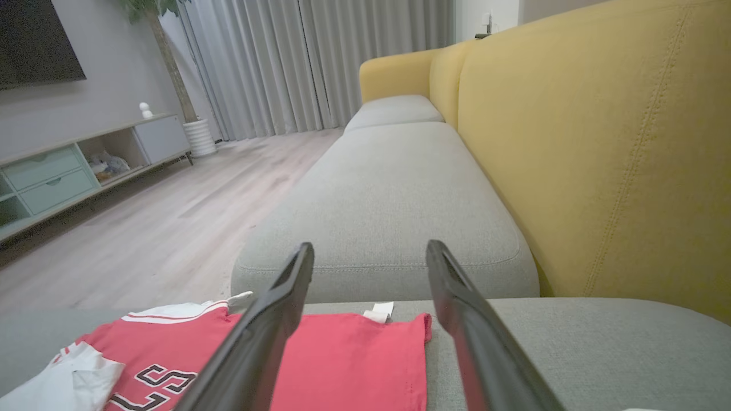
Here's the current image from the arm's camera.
**Question:** Taking depth into account, what's the distance between the garment @ <354, 354> and the low cabinet @ <69, 166>?
A. 3.94 metres
B. 6.57 metres
C. 2.37 metres
**Answer:** C

**Question:** Taking depth into account, what's the distance between the surface at <155, 73> and the surface at <274, 23>?
A. 2.75 metres
B. 1.32 metres
C. 0.30 metres
D. 0.63 metres
**Answer:** B

**Question:** Taking depth into account, what's the distance between the surface at <101, 73> and the surface at <109, 109>?
A. 0.15 metres
B. 0.55 metres
C. 1.07 metres
D. 0.28 metres
**Answer:** D

**Question:** Taking depth into account, what's the distance between the surface at <149, 33> and the surface at <260, 91>?
A. 3.77 metres
B. 0.63 metres
C. 2.07 metres
D. 1.14 metres
**Answer:** D

**Question:** camera to the garment @ <354, 354> distance pls
A. 0.06 metres
B. 0.27 metres
C. 0.13 metres
**Answer:** B

**Question:** depth from camera for the low cabinet @ <69, 166>
A. 1.67 metres
B. 0.64 metres
C. 1.03 metres
**Answer:** A

